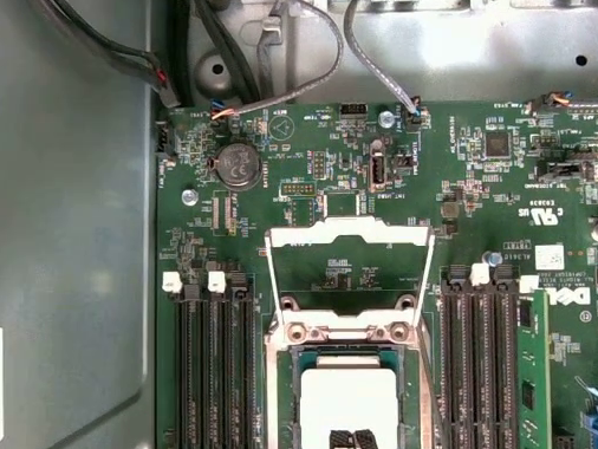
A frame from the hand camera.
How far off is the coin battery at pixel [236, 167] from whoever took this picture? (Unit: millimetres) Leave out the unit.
218
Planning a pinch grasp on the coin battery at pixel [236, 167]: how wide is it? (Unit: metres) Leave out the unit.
0.021
